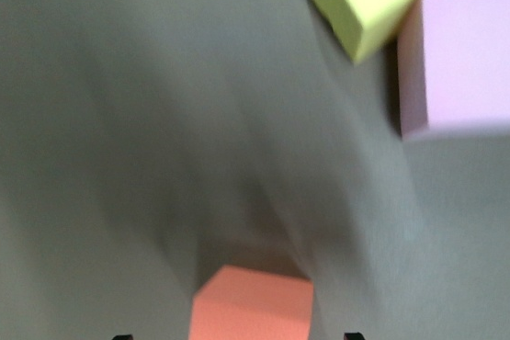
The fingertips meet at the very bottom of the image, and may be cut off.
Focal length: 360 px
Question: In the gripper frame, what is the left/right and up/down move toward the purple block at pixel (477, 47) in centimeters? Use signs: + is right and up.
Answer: (10.2, 13.0)

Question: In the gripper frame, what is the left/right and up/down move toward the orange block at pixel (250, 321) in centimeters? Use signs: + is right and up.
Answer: (0.4, 0.1)

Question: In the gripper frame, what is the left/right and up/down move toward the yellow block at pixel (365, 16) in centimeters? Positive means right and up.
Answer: (5.7, 14.8)

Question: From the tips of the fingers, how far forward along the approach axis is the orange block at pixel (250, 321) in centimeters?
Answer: 1.8

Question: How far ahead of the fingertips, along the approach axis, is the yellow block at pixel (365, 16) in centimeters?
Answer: 1.4

